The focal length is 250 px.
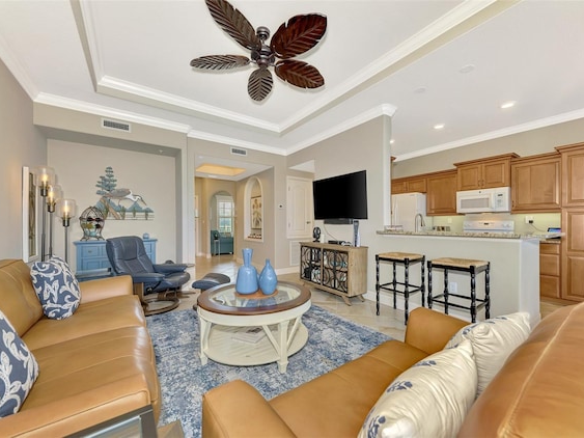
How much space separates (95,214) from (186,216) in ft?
4.73

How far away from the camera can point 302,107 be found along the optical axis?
3760mm

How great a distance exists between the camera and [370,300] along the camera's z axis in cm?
365

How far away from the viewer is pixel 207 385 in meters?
1.78

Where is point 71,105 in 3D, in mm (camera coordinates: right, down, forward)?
(-3036, -1560, 3491)

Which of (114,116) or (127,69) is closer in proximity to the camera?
(127,69)

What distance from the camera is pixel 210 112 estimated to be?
381cm

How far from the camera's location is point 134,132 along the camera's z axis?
3.96 m

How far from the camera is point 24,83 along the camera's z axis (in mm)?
2899

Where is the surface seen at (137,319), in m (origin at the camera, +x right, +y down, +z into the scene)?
(-1.14, 0.74, 1.86)

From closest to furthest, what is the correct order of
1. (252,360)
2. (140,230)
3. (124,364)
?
(124,364) < (252,360) < (140,230)

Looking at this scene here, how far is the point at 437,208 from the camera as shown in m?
5.16

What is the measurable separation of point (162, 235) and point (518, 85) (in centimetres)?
582

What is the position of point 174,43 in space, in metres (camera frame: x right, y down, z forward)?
(-1.14, -1.71, 2.46)

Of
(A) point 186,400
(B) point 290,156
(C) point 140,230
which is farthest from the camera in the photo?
(B) point 290,156

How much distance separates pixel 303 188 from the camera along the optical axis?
607cm

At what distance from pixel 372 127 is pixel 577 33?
1.99 metres

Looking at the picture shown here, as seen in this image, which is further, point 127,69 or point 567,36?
point 127,69

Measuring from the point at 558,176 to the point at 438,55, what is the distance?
9.68 ft

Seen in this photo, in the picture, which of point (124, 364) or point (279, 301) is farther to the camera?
point (279, 301)

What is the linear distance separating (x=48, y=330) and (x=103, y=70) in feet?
9.13

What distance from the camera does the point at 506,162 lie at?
4062 mm

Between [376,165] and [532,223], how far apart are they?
115 inches
